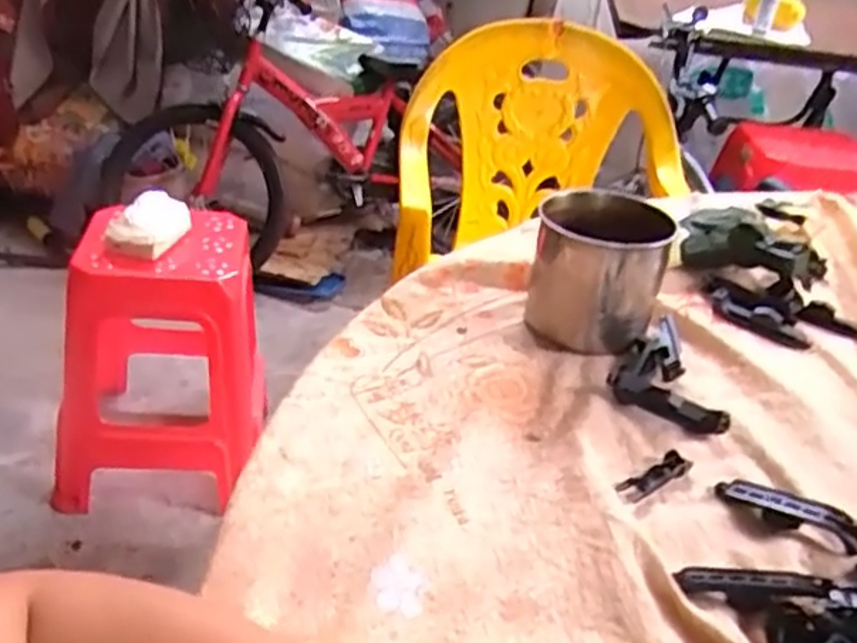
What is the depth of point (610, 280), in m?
0.55
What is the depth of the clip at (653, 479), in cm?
46.8
